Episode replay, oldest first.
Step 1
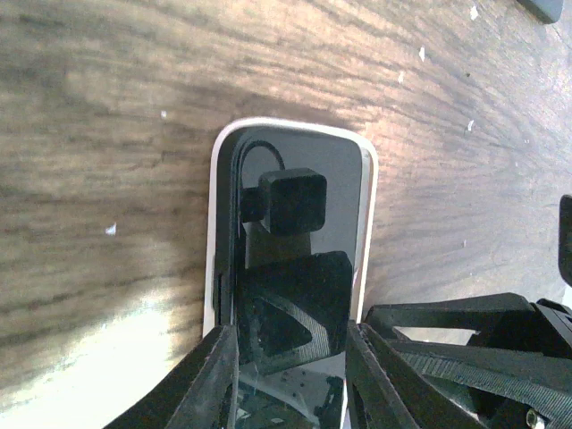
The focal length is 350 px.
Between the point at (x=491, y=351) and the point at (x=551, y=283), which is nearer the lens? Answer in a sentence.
Looking at the point at (x=551, y=283) and the point at (x=491, y=351), what sits nearer the lens is the point at (x=491, y=351).
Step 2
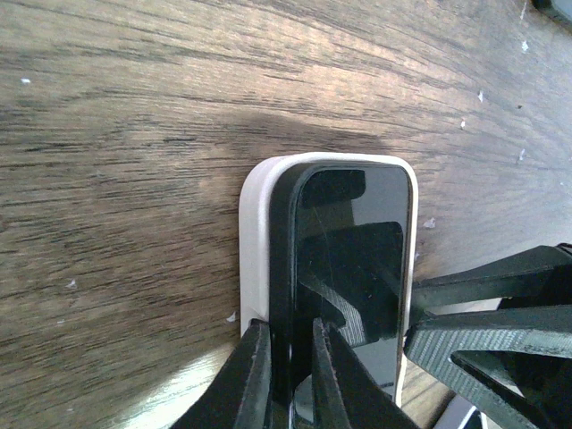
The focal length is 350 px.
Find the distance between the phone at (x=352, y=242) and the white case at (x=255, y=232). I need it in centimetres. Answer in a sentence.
The segment joining the phone at (x=352, y=242) and the white case at (x=255, y=232) has a length of 2.9 centimetres.
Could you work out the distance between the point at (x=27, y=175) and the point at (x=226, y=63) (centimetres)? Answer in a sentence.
Measured point to point, the point at (x=27, y=175) and the point at (x=226, y=63) are 5.1 centimetres apart.
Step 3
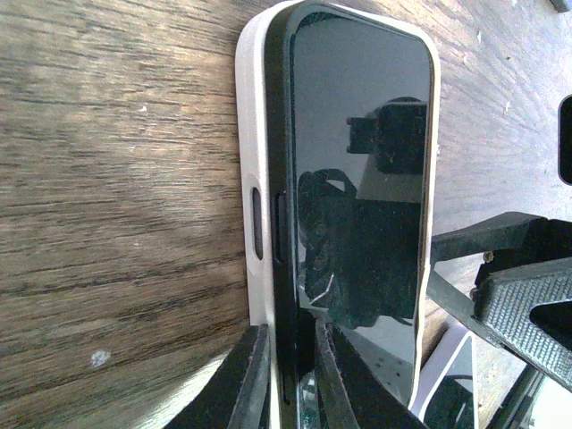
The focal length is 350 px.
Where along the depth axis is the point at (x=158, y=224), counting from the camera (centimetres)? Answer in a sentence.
The image puts the point at (x=158, y=224) at a depth of 7.9 centimetres.
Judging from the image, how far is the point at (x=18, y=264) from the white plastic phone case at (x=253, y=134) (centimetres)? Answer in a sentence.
The real-world distance between the point at (x=18, y=264) and the white plastic phone case at (x=253, y=134) is approximately 5.3 centimetres.
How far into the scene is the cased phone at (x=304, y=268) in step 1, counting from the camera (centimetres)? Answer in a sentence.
The range from the camera to the cased phone at (x=304, y=268) in step 1 is 13.8 centimetres.
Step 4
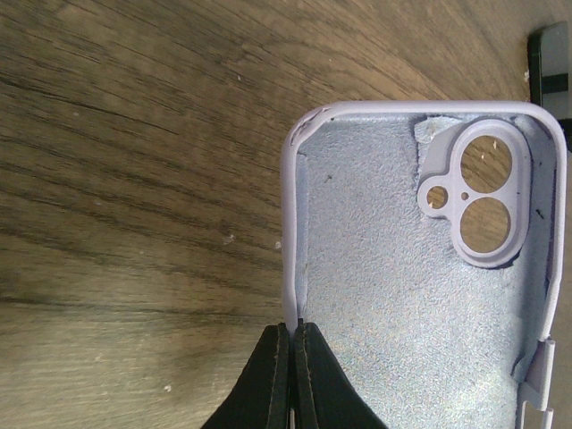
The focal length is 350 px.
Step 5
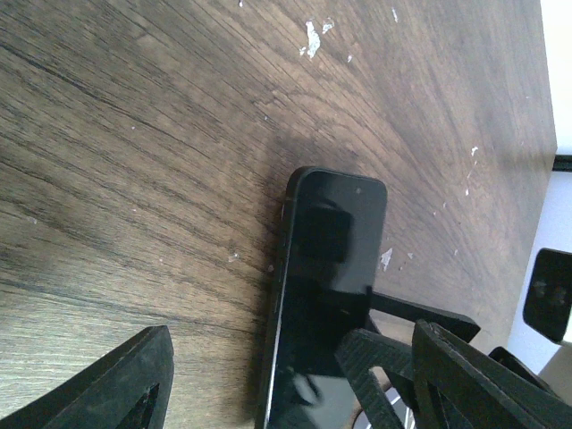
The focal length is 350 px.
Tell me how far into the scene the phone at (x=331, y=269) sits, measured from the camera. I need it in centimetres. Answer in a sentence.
The camera is separated from the phone at (x=331, y=269) by 17.9 centimetres.
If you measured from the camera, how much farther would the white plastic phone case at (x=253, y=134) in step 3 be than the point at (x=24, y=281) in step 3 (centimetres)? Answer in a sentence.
The camera's distance to the white plastic phone case at (x=253, y=134) in step 3 is greater than its distance to the point at (x=24, y=281) in step 3 by 2.1 centimetres.
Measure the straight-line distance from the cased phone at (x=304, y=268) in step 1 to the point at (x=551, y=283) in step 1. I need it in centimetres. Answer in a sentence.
Measured in 3D, the distance from the cased phone at (x=304, y=268) in step 1 to the point at (x=551, y=283) in step 1 is 51.4 centimetres.
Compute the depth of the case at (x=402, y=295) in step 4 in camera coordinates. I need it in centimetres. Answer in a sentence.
The range from the camera to the case at (x=402, y=295) in step 4 is 10.3 centimetres.
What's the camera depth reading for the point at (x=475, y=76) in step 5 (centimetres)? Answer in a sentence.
Along the camera's viewing axis, the point at (x=475, y=76) in step 5 is 34.8 centimetres out.
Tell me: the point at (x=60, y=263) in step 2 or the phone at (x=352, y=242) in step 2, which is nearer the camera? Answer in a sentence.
Of the point at (x=60, y=263) in step 2 and the phone at (x=352, y=242) in step 2, nearest the camera position is the point at (x=60, y=263) in step 2.
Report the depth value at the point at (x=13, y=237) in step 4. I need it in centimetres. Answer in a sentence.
In camera coordinates, the point at (x=13, y=237) in step 4 has a depth of 10.1 centimetres.
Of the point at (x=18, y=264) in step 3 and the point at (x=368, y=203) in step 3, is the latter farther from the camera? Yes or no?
Yes.
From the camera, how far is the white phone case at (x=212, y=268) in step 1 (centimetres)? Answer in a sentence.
The camera sees the white phone case at (x=212, y=268) in step 1 at a depth of 11.8 centimetres.
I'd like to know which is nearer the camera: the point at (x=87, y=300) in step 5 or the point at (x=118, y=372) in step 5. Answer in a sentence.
Depth-wise, of the point at (x=87, y=300) in step 5 and the point at (x=118, y=372) in step 5, the nearer is the point at (x=118, y=372) in step 5.
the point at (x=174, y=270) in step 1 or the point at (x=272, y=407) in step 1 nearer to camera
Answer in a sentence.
Between the point at (x=272, y=407) in step 1 and the point at (x=174, y=270) in step 1, the nearer to the camera turns out to be the point at (x=174, y=270) in step 1.
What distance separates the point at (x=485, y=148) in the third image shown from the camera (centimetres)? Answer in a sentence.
The distance from the camera to the point at (x=485, y=148) in the third image shown is 22.8 centimetres.
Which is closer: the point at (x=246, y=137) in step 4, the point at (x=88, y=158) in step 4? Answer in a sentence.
Between the point at (x=246, y=137) in step 4 and the point at (x=88, y=158) in step 4, the one more in the foreground is the point at (x=88, y=158) in step 4.
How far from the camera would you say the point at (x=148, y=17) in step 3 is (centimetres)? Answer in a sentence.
Judging by eye, the point at (x=148, y=17) in step 3 is 7.0 centimetres from the camera.
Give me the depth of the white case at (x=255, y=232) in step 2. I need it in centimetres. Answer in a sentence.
The estimated depth of the white case at (x=255, y=232) in step 2 from the camera is 9.0 centimetres.
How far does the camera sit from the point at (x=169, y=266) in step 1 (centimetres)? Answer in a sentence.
The distance from the camera to the point at (x=169, y=266) in step 1 is 10.9 centimetres.
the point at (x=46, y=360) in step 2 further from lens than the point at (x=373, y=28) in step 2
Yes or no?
No.
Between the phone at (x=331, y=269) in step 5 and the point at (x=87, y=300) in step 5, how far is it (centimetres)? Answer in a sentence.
The direct distance between the point at (x=87, y=300) in step 5 and the phone at (x=331, y=269) in step 5 works out to 10.9 centimetres.
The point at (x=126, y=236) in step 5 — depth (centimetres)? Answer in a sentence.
The range from the camera to the point at (x=126, y=236) in step 5 is 12.3 centimetres.
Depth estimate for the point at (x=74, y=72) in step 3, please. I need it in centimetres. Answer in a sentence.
The estimated depth of the point at (x=74, y=72) in step 3 from the camera is 6.3 centimetres.
